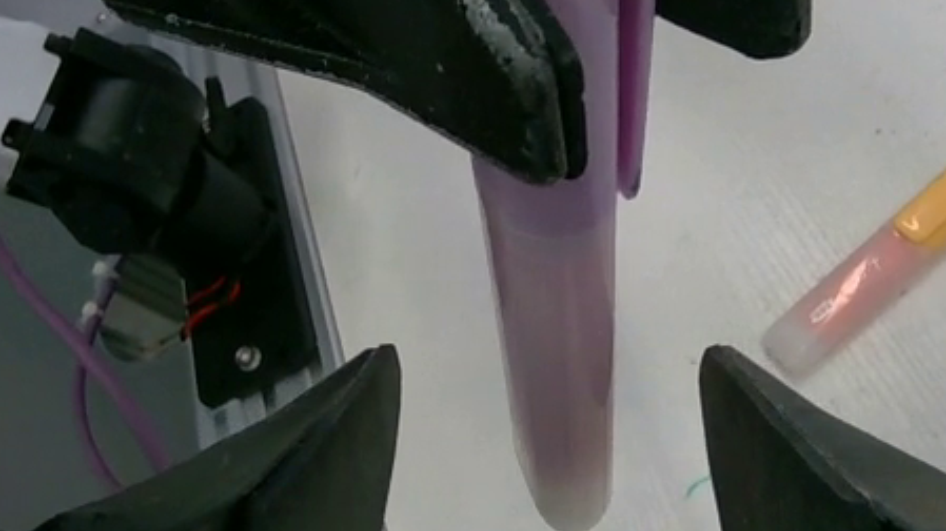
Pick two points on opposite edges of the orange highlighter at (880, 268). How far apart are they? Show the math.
Physical size ~ 2.7 cm
Opposite edges: (861, 247), (903, 294)
Size in pixels = sqrt((903 - 861)**2 + (294 - 247)**2) = 63 px
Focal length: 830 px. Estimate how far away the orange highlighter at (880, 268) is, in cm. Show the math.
Distance from the camera = focal length * physical size / size in pixels = 830 * 2.7 / 63 = 35.6 cm
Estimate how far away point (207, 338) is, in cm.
45.7
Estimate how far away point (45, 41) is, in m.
0.36
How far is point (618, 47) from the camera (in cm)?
8.1
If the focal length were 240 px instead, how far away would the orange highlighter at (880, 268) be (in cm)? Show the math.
Distance from the camera = focal length * physical size / size in pixels = 240 * 2.7 / 63 = 10.3 cm
